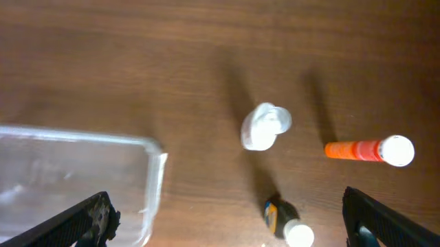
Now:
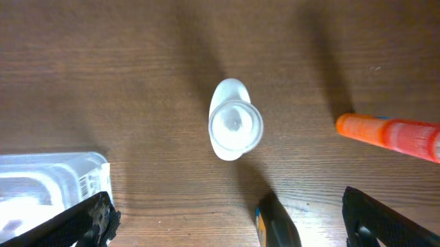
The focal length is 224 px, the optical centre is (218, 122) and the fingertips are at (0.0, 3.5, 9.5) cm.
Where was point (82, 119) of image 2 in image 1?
[151, 122]
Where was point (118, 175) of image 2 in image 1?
[167, 166]
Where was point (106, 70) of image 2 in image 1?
[174, 92]
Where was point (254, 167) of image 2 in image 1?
[267, 173]
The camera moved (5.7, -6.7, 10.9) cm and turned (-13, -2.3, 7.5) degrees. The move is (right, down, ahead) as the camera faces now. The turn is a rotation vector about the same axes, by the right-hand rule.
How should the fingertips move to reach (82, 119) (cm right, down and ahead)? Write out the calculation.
In image 1: (151, 122)
Lens distortion: small
Without the rotation = (151, 122) rotated by (13, 2.3, -7.5) degrees = (157, 79)
Shift in x = 157 - 82 = 75 px
Pixels from centre = 157 - 218 = -61 px
Depth = (focal length · move right - pixels from centre · move ahead) / shift = (224 · 5.7 - (-61) · 10.9) / 75 = (1276.8 - (-664.9)) / 75 = 1941.7 / 75 = 25.9 cm
Right of the camera ≈ -15.9 cm
Down from the camera ≈ -0.4 cm
From the fingertips = (right, down, depth) - fingertips = (-15.9, -0.4, 25.9) - (0.0, 3.5, 9.5) = (-15.9, -3.9, 16.4) cm
Would closing now pinch that exact spot? no
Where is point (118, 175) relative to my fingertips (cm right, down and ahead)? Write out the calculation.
In image 1: (167, 166)
Lens distortion: small
Without the rotation = (167, 166) rotated by (13, 2.3, -7.5) degrees = (180, 120)
Shift in x = 180 - 118 = 62 px
Pixels from centre = 180 - 218 = -38 px
Depth = (focal length · move right - pixels from centre · move ahead) / shift = (224 · 5.7 - (-38) · 10.9) / 62 = (1276.8 - (-414.2)) / 62 = 1691 / 62 = 27.3 cm
Right of the camera = (x - centre x) · depth / focal length = (118 - 218) · 27.3 / 224 = -12.2 cm
Down from the camera = (y - centre y) · depth / focal length = (175 - 122) · 27.3 / 224 = 6.5 cm
From the fingertips = (right, down, depth) - fingertips = (-12.2, 6.5, 27.3) - (0.0, 3.5, 9.5) = (-12.2, 3.0, 17.8) cm
Would closing now pinch that exact spot? no
